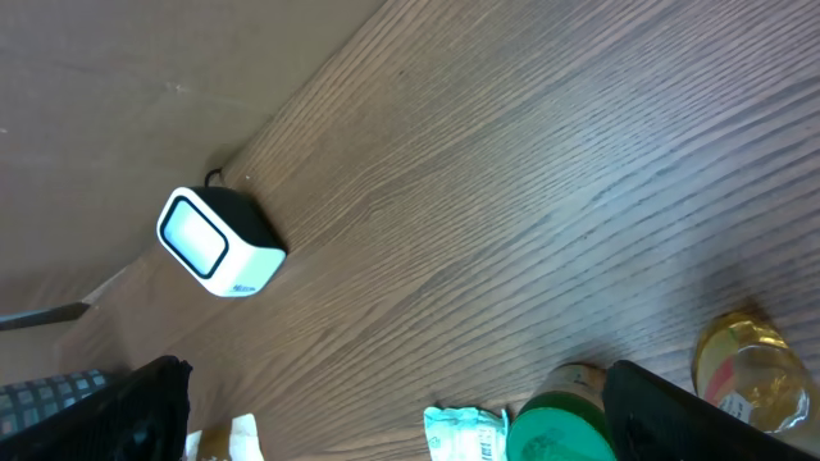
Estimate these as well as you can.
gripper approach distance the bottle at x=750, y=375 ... 8.3 cm
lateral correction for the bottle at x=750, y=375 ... Right
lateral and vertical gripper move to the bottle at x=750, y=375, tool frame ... Right 16.8 cm; down 7.8 cm
